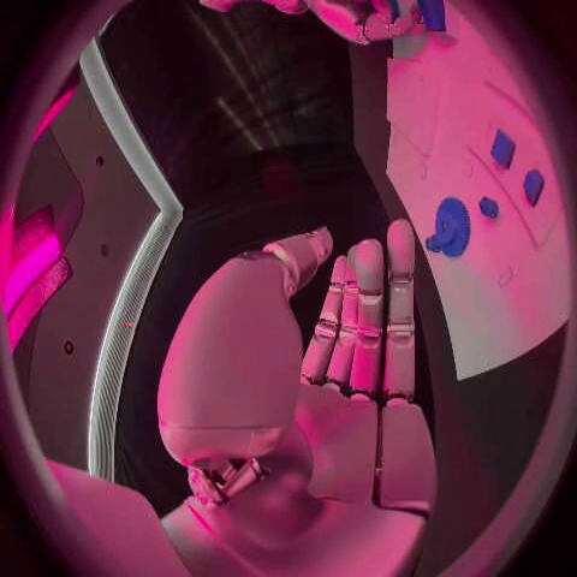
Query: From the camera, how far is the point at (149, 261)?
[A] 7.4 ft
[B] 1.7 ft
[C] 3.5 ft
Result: C
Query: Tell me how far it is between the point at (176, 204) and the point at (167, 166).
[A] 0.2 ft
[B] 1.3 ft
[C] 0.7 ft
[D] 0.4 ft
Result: B
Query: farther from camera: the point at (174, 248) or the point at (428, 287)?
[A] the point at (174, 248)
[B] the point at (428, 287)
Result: A
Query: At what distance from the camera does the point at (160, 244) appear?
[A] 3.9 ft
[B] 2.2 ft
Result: A
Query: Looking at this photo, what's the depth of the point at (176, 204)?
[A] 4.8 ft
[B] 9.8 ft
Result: A
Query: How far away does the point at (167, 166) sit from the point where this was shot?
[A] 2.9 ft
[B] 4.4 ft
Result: B
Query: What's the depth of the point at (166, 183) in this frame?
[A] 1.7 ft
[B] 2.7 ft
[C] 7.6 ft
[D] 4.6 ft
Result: D
